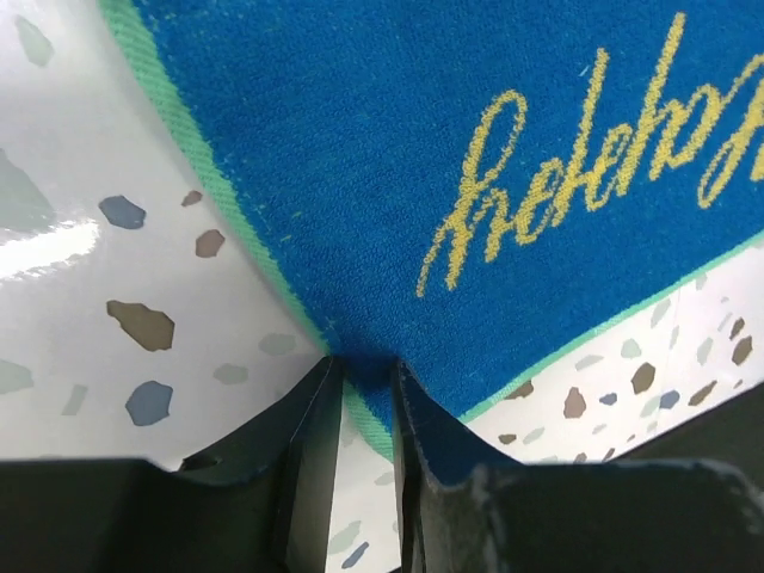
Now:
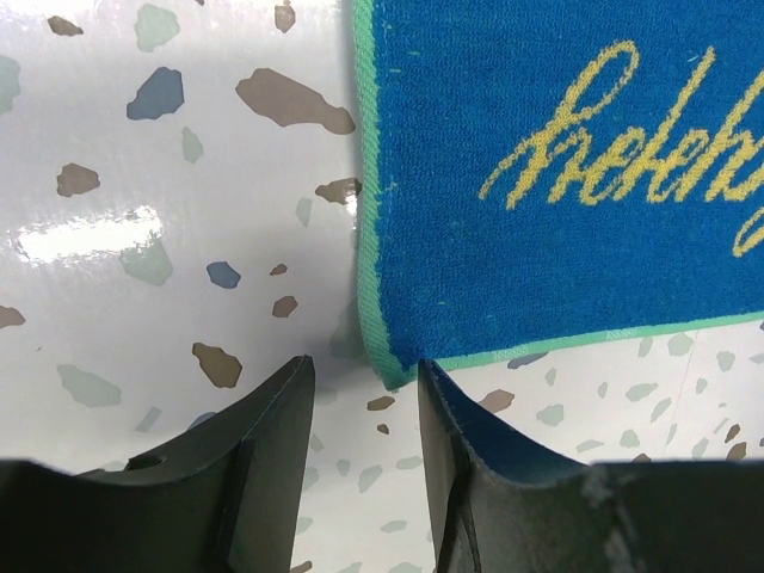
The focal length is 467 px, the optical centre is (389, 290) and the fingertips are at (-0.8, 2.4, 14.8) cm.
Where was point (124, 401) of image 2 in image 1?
[38, 383]
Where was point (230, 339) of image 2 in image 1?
[152, 293]
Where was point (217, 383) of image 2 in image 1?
[149, 347]
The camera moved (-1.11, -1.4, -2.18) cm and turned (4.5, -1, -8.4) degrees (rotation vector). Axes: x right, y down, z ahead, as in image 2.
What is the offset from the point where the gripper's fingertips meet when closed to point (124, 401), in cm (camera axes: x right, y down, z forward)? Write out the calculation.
Match in image 1: (38, 383)
Lens distortion: small
Without the rotation = (38, 383) rotated by (-4.5, 1, 8.4) degrees = (33, 368)
Disparity in x = 33 - 124 = -91 px
Pixels from centre = 33 - 389 = -356 px
Depth = (focal length × move right - pixels from centre × move ahead) / disparity = (467 × (-1.11) - (-356) × (-2.18)) / (-91) = (-518.37 - 776.08) / (-91) = -1294.45 / (-91) = 14.2 cm
Right of the camera = (x - centre x) × depth / focal length = (124 - 389) × 14.2 / 467 = -8.1 cm
Down from the camera = (y - centre y) × depth / focal length = (401 - 290) × 14.2 / 467 = 3.4 cm
From the fingertips = (right, down, depth) - fingertips = (-8.1, 3.4, 14.2) - (-0.8, 2.4, 14.8) = (-7.3, 1.0, -0.6) cm
Between the fingers? no
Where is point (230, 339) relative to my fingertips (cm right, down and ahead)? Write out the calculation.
Match in image 1: (152, 293)
Lens distortion: small
Without the rotation = (152, 293) rotated by (-4.5, 1, 8.4) degrees = (161, 296)
Disparity in x = 161 - 230 = -69 px
Pixels from centre = 161 - 389 = -228 px
Depth = (focal length × move right - pixels from centre × move ahead) / disparity = (467 × (-1.11) - (-228) × (-2.18)) / (-69) = (-518.37 - 497.04) / (-69) = -1015.41 / (-69) = 14.7 cm
Right of the camera = (x - centre x) × depth / focal length = (230 - 389) × 14.7 / 467 = -5.0 cm
Down from the camera = (y - centre y) × depth / focal length = (339 - 290) × 14.7 / 467 = 1.5 cm
From the fingertips = (right, down, depth) - fingertips = (-5.0, 1.5, 14.7) - (-0.8, 2.4, 14.8) = (-4.2, -0.9, -0.1) cm
Between the fingers? maybe
